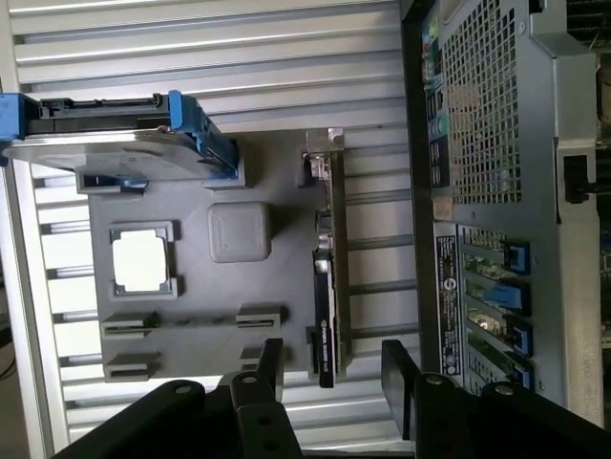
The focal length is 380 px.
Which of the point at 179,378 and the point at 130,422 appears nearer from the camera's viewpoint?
the point at 130,422

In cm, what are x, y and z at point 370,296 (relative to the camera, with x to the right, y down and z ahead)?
(5.8, 5.5, 33.1)

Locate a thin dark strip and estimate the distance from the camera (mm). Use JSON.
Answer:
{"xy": [324, 298], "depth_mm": 249}

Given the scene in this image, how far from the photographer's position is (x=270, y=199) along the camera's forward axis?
1.050 feet

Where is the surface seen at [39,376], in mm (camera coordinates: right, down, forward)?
(-238, 128, 334)

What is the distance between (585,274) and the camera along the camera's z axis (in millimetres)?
155

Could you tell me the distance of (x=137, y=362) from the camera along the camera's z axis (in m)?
0.31

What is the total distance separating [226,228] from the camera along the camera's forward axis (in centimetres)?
18.0

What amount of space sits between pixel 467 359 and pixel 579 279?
0.568ft

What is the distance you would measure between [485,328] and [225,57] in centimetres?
29.7

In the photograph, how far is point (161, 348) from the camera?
0.32m

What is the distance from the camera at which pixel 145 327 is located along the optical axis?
29.8cm

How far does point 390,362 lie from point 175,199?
0.808 feet

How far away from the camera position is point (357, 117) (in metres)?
0.32

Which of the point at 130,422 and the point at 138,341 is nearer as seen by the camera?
the point at 130,422

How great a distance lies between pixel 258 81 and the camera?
1.046ft

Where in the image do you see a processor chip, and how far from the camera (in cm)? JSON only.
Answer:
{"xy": [143, 261], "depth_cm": 30.6}

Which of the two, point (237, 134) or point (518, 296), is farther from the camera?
point (237, 134)

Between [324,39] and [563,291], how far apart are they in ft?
0.86
